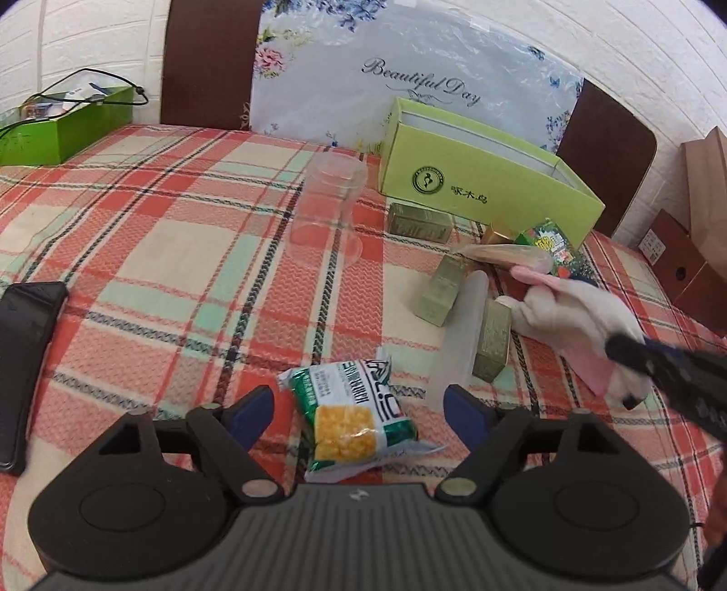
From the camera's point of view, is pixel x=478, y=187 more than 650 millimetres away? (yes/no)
No
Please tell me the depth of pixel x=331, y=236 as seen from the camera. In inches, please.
Maybe 10.6 inches.
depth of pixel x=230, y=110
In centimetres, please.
43.3 centimetres, roughly.
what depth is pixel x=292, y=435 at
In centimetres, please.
About 16.5 centimetres from the camera.
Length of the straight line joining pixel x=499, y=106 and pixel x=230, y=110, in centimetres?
Roughly 40.9 centimetres in a straight line.
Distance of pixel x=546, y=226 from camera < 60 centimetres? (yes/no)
Yes
